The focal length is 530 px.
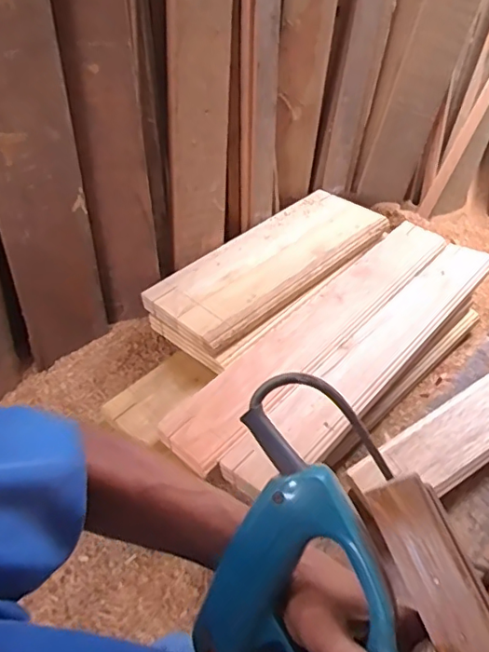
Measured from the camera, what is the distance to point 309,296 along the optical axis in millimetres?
994

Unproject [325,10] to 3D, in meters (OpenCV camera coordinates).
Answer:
(0.148, -0.580, 0.909)

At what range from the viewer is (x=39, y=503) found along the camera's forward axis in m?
0.341

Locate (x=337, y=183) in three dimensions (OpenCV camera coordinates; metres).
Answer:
(0.217, -0.336, 1.195)

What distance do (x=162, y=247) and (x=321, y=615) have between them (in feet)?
2.573

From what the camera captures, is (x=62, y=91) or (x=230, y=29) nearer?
(x=62, y=91)

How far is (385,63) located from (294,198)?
0.353 m

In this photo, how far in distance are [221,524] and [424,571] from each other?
5.72 inches

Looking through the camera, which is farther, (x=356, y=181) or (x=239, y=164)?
(x=356, y=181)

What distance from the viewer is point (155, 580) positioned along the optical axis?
827 millimetres

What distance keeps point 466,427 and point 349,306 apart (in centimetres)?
32.9

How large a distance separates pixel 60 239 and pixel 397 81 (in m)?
0.785

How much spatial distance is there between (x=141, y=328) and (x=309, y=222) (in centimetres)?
40.9

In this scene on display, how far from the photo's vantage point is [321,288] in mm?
1014

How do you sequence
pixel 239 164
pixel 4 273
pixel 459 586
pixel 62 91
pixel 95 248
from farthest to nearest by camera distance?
pixel 239 164 → pixel 95 248 → pixel 4 273 → pixel 62 91 → pixel 459 586

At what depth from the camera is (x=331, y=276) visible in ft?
3.391

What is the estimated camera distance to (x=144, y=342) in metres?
1.026

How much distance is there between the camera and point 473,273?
3.449 ft

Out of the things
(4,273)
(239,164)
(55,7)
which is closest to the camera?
(55,7)

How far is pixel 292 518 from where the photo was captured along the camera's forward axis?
341 mm

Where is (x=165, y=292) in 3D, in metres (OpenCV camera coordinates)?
(-0.144, -0.067, 0.975)

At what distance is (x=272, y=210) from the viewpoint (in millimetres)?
1126

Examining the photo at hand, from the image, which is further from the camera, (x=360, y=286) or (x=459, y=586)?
(x=360, y=286)
